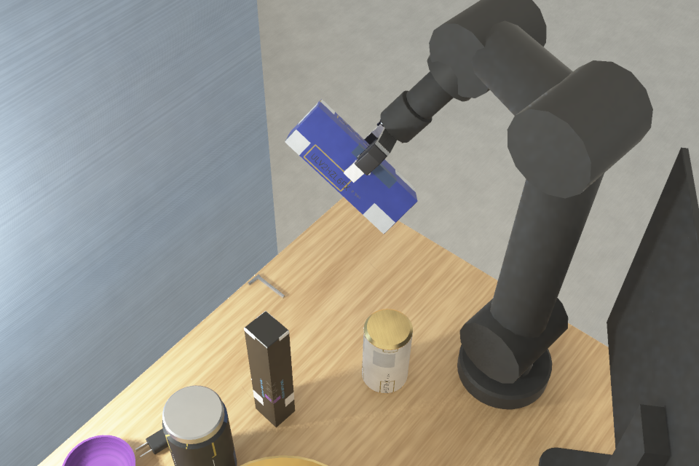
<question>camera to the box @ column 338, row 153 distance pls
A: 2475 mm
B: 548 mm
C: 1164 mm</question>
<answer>C</answer>
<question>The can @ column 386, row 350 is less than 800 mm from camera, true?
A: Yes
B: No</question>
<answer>B</answer>
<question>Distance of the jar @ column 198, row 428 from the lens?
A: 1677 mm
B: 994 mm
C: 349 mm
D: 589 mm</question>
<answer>B</answer>
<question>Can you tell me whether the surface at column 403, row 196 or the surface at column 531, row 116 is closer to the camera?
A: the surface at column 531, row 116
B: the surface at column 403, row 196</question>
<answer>A</answer>
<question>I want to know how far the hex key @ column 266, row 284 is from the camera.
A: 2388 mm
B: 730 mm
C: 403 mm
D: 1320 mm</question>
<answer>D</answer>
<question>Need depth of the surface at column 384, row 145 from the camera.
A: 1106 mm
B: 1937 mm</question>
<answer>A</answer>
